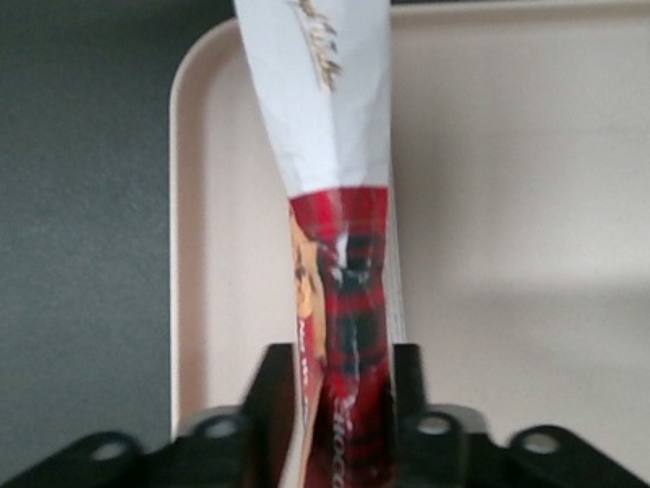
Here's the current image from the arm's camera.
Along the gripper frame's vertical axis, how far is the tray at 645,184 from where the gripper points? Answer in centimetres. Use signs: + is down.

-3.3

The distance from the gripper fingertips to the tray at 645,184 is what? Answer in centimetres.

14.1

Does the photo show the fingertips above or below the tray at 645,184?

below

